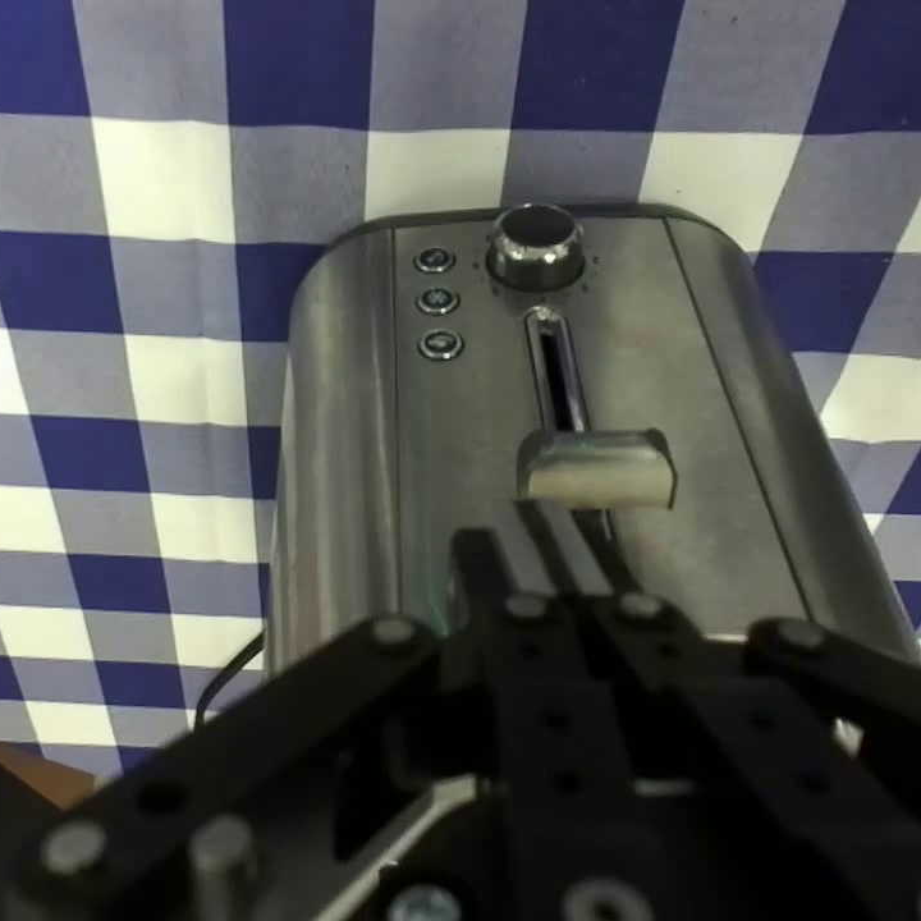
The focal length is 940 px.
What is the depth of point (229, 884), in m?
0.085
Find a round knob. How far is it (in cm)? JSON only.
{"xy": [534, 260], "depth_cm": 25.9}
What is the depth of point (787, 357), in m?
0.249
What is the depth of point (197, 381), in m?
0.369
